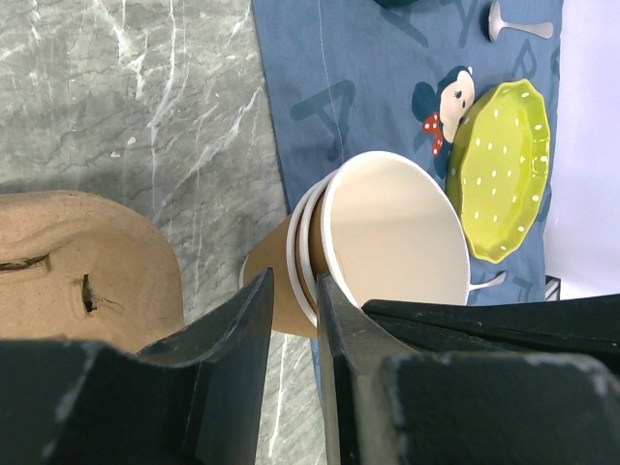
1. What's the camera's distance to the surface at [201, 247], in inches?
9.3 inches
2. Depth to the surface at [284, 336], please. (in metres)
0.291 metres
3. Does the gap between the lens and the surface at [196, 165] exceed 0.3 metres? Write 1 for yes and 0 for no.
0
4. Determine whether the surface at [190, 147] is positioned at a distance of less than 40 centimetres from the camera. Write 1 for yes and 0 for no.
1
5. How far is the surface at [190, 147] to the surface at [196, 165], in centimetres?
1.0 centimetres
